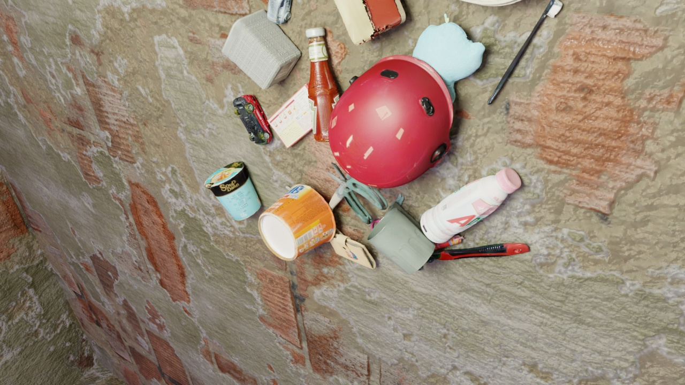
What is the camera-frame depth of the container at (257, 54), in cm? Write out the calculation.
Edges: (233, 23), (288, 74)
True size across the line of sight ~ 14.4 cm
Apparent size = sqrt((288 - 233)**2 + (74 - 23)**2) = 75 px
Focal length ~ 490 px
Distance = focal length * true size / apparent size = 490 * 14.4 / 75 = 94.1 cm
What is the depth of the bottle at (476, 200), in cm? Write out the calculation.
Edges: (424, 233), (518, 174)
True size across the line of sight ~ 19.6 cm
Apparent size = sqrt((518 - 424)**2 + (233 - 174)**2) = 111 px
Distance = focal length * true size / apparent size = 490 * 19.6 / 111 = 86.5 cm
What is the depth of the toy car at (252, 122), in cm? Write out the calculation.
Edges: (240, 96), (267, 143)
True size across the line of sight ~ 12.1 cm
Apparent size = sqrt((267 - 240)**2 + (143 - 96)**2) = 54 px
Distance = focal length * true size / apparent size = 490 * 12.1 / 54 = 109.8 cm
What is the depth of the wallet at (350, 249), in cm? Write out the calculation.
Edges: (330, 241), (376, 264)
True size across the line of sight ~ 11.6 cm
Apparent size = sqrt((376 - 330)**2 + (264 - 241)**2) = 51 px
Distance = focal length * true size / apparent size = 490 * 11.6 / 51 = 111.5 cm
